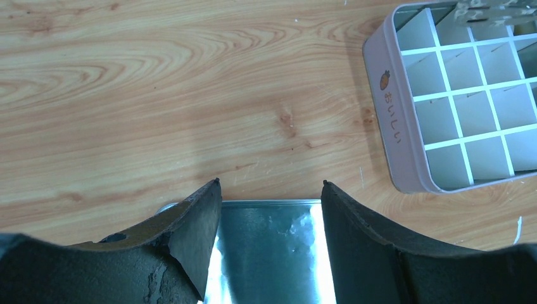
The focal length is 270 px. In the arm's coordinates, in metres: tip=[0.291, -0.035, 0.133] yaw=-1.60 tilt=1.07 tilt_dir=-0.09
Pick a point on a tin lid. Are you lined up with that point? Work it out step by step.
Tin lid: at (266, 254)
Where the gripper would land if it went straight down: (256, 193)
Error right in the picture ≈ 0.011 m
Error up in the picture ≈ -0.057 m
Picture right, in the arm's axes = (cos(yaw), sin(yaw)) = (cos(-1.60), sin(-1.60)) = (-0.029, -1.000)
Picture up, in the arm's axes = (-sin(yaw), cos(yaw)) = (1.000, -0.029)
Move = error right * picture right + error up * picture up = 0.011 * (-0.029, -1.000) + (-0.057) * (1.000, -0.029) = (-0.057, -0.009) m
New position = tip + move = (0.291, -0.035) + (-0.057, -0.009) = (0.234, -0.044) m
Distance to move = sqrt((-0.057)^2 + (-0.009)^2) = 0.058 m
Lined up (within 0.02 m)? 0.058 >= 0.02, so no
